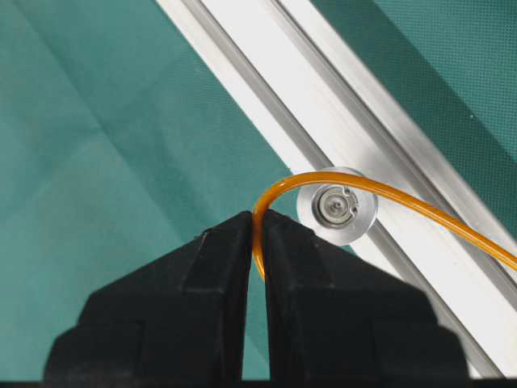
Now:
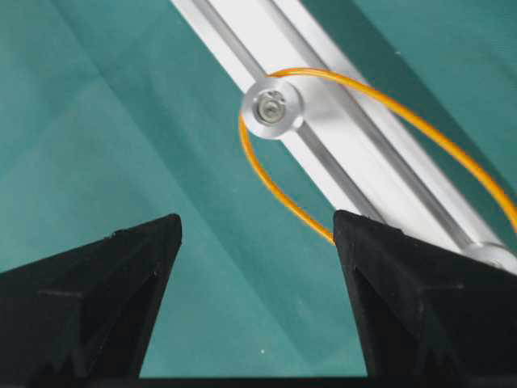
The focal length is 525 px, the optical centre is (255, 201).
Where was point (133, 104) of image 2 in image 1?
[142, 166]
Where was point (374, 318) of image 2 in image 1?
on the gripper
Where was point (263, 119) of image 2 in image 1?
[326, 218]
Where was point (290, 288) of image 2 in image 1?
out of view
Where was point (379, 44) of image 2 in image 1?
[458, 105]
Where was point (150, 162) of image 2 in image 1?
[164, 236]
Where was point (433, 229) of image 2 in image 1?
out of view
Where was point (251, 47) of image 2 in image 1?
[295, 108]
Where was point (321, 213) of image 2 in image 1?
hidden
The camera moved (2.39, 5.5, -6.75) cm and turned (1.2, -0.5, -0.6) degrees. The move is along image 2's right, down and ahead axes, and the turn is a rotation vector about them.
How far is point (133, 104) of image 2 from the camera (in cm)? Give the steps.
In image 1: (142, 166)
Lens distortion: small
With the camera's turn undone = (142, 166) rotated by (-1.2, 0.5, 0.6) degrees = (147, 176)
Disparity in y = 176 − 104 = 72 px
Pixels from centre = 176 − 201 = -25 px
Depth = (focal length × move down − pixels from centre × move ahead) ÷ disparity = (525 × 5.5 − (-25) × (-6.75)) ÷ 72 = (2887.5 − 168.75) ÷ 72 = 2718.75 ÷ 72 = 37.8 cm
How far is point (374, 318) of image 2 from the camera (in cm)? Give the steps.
In image 1: it moves with the camera, so can't triangulate
Depth ≈ 12.7 cm
